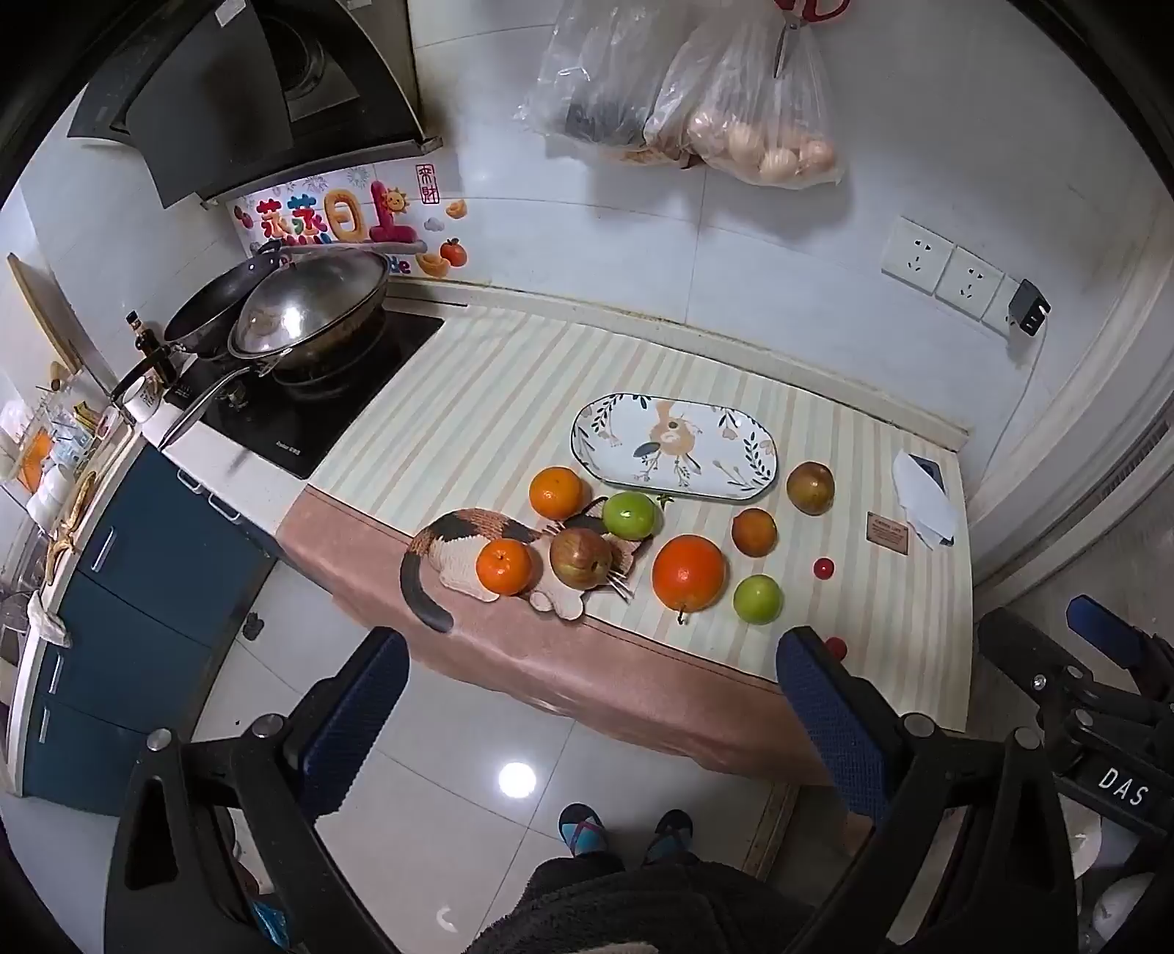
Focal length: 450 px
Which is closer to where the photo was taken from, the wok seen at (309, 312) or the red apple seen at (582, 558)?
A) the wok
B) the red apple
B)
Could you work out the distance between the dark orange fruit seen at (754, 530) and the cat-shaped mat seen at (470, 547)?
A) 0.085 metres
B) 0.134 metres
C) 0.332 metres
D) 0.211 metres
C)
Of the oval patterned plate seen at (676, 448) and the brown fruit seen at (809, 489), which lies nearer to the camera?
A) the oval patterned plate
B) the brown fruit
B)
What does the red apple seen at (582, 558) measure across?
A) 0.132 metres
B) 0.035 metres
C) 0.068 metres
C)
